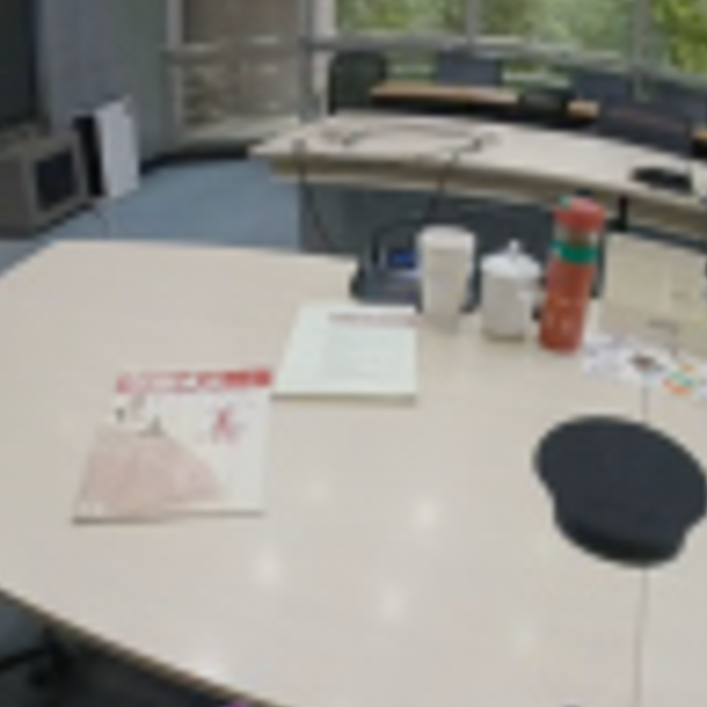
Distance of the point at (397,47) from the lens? 4.983 metres.
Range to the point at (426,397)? 0.807 metres.
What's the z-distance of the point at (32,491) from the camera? 0.665 metres.
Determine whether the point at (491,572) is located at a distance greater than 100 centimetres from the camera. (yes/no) No.
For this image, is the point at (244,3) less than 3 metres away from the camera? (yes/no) No.
